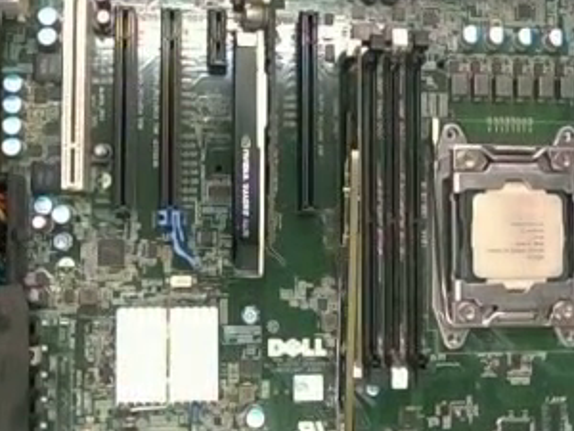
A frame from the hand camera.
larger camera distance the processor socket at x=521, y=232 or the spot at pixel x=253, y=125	the processor socket at x=521, y=232
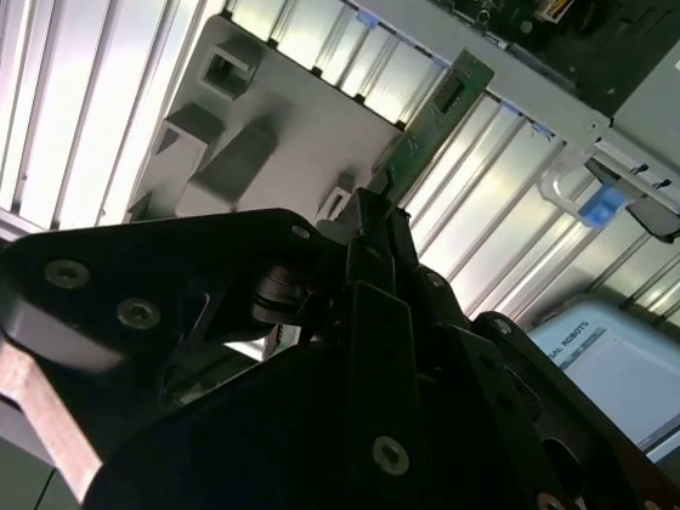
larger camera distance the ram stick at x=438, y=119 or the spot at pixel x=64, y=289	the ram stick at x=438, y=119
